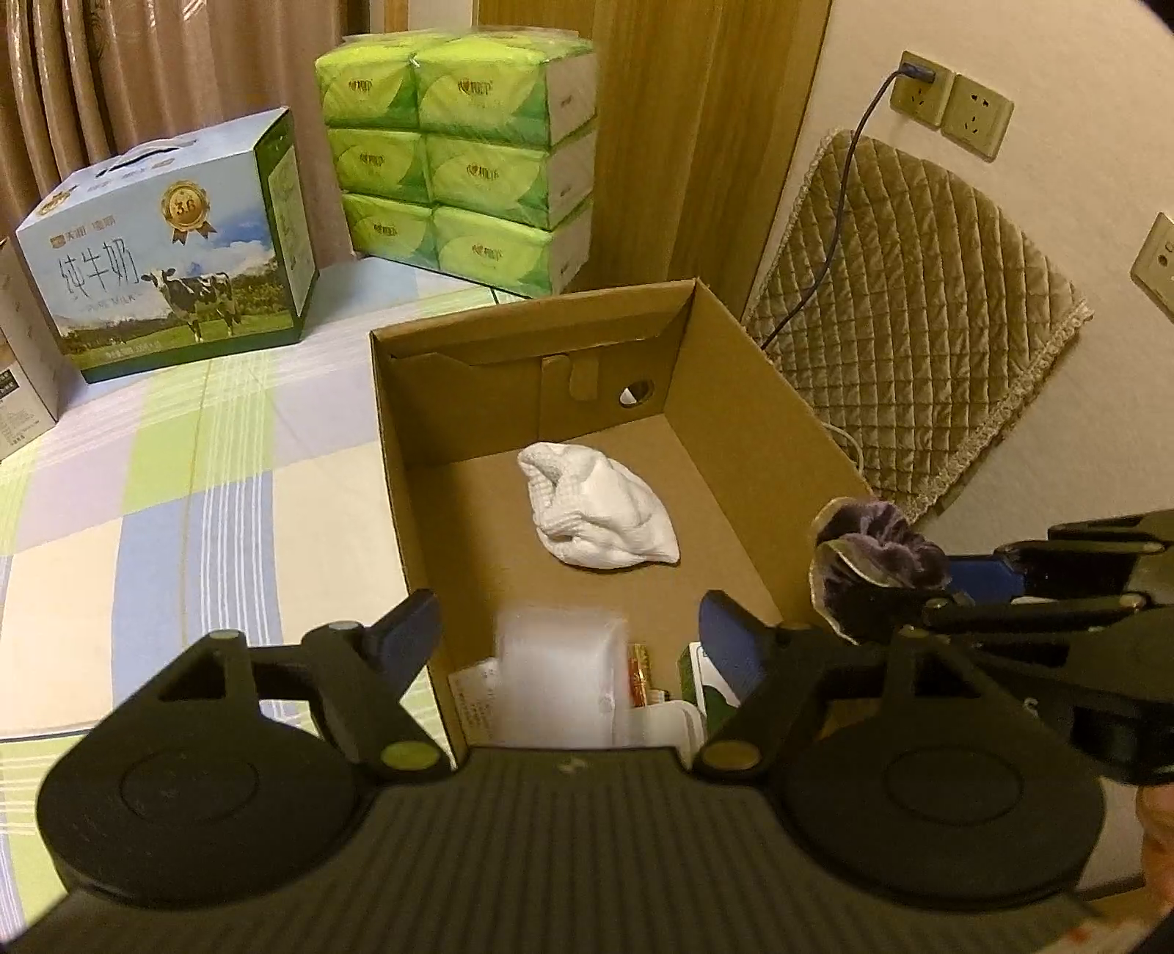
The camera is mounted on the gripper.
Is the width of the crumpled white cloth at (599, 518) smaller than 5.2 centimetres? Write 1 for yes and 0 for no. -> 0
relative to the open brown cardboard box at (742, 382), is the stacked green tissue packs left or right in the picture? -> left
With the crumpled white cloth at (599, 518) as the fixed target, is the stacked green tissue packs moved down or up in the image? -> down
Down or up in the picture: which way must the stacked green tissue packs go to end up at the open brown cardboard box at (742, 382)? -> down
